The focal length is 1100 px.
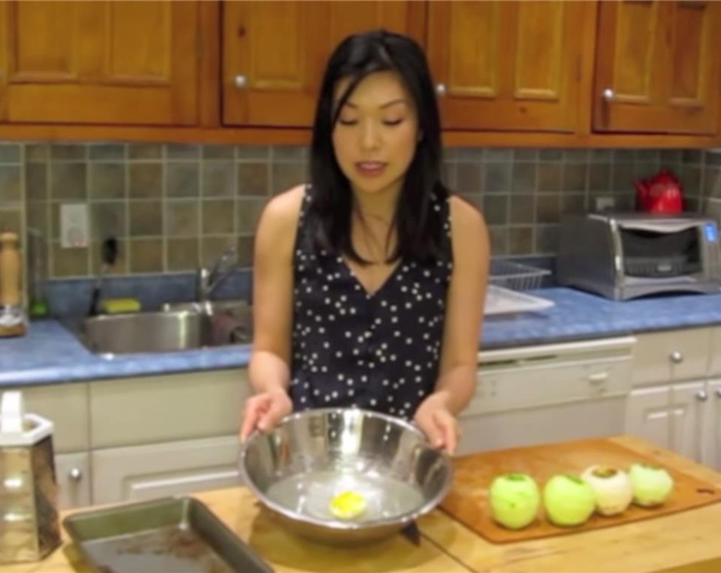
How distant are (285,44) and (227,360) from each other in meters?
0.80

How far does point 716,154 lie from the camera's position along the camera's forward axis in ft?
11.6

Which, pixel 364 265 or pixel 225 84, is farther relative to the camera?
pixel 225 84

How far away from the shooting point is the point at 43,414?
2.29 meters

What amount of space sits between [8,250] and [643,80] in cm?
183

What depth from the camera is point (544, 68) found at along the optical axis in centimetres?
305

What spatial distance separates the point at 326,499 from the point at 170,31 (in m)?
1.41

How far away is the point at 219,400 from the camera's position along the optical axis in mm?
2469

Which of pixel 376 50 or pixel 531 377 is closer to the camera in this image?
pixel 376 50

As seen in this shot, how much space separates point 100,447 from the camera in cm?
237

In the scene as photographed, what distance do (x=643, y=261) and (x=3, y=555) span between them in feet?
7.67

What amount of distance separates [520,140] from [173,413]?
125 cm

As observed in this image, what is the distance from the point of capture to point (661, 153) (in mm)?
3664

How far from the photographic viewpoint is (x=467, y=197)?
133 inches

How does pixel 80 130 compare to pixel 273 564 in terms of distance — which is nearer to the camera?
pixel 273 564

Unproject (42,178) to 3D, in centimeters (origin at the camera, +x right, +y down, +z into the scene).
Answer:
(-81, -28, 280)

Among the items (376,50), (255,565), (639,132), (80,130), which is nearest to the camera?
(255,565)

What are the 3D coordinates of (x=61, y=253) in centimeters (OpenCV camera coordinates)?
(-78, -9, 285)

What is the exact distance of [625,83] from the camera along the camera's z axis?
3.16 metres

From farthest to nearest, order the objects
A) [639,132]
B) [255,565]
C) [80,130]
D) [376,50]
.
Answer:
[639,132] → [80,130] → [376,50] → [255,565]

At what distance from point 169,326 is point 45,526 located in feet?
5.00

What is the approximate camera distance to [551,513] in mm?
1508

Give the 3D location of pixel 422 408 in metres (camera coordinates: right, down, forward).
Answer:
(0.10, 0.19, 1.68)
